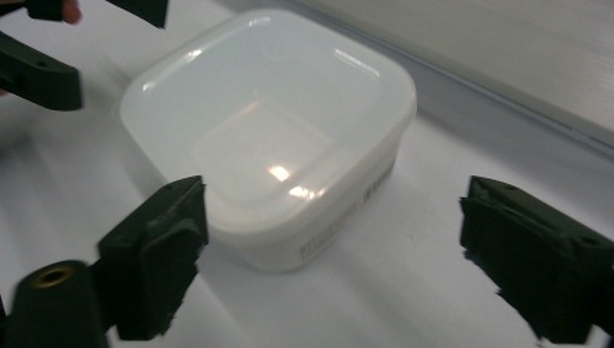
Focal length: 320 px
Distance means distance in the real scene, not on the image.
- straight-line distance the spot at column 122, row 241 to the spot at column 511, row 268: 3.4 inches.
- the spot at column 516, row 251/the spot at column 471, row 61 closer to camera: The spot at column 516, row 251.
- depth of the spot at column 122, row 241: 2.3 inches.
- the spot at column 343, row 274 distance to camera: 6.4 inches.
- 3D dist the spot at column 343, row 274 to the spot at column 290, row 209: 2.7 inches.
